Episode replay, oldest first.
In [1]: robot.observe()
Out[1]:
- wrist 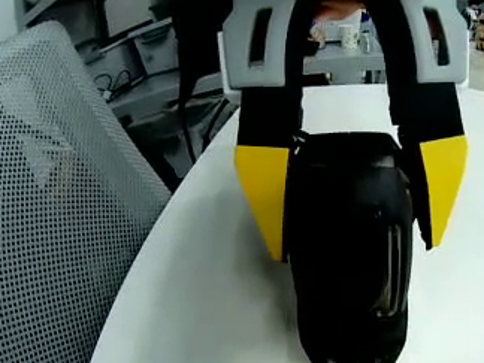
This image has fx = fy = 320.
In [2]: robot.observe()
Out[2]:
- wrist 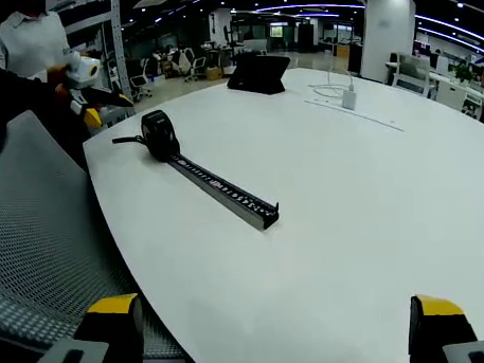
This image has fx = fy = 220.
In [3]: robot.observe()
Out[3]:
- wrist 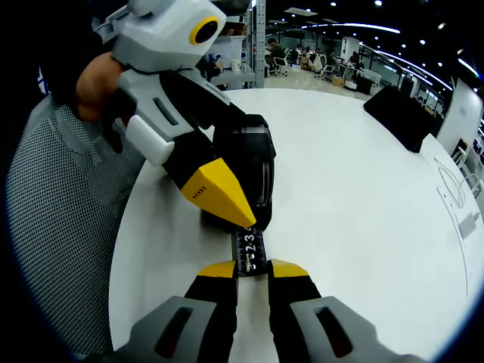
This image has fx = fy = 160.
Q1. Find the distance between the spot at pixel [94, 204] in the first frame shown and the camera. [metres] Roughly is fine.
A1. 0.23 m

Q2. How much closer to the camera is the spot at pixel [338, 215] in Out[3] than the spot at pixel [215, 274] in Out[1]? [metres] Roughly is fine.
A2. 0.04 m

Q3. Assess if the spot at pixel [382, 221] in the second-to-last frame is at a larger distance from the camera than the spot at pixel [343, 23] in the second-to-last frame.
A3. no

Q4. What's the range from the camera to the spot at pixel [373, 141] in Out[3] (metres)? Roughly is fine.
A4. 0.25 m

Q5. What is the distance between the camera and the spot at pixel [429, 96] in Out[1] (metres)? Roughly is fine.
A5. 0.10 m

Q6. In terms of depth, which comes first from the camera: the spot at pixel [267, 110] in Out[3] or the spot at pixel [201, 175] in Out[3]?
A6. the spot at pixel [201, 175] in Out[3]

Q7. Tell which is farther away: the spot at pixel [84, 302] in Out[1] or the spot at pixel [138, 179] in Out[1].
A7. the spot at pixel [138, 179] in Out[1]

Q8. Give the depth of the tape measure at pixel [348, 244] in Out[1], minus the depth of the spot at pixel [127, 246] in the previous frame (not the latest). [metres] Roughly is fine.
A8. -0.15 m

